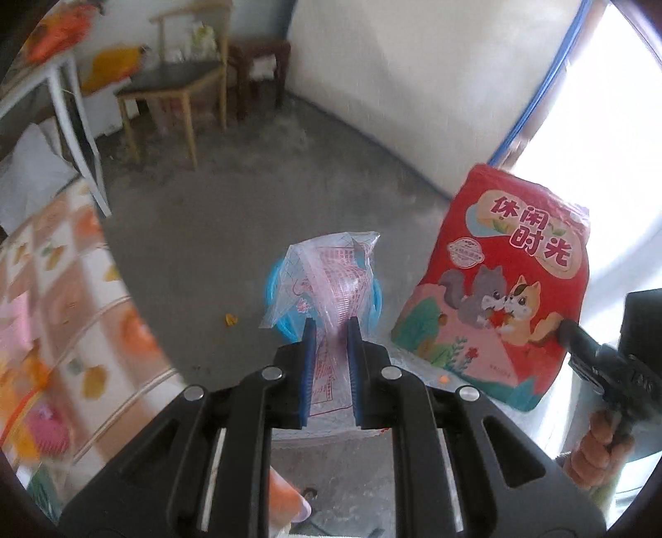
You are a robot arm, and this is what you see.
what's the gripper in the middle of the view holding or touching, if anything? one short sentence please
it's holding a clear plastic bag with red printing on it.

What distance separates the wooden chair located at x=178, y=78 from the spot located at x=413, y=83? A rough figure will do.
102 cm

I want to know how far the point at x=130, y=317 is from the camera. A rough figure will do.
20 cm

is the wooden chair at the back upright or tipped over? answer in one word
upright

From this vantage point, how far off is the spot located at x=413, y=83? A rough figure will do.
93 cm

Tell me the distance between the camera and the wooden chair located at x=178, y=78. A rough figure will do.
64 cm

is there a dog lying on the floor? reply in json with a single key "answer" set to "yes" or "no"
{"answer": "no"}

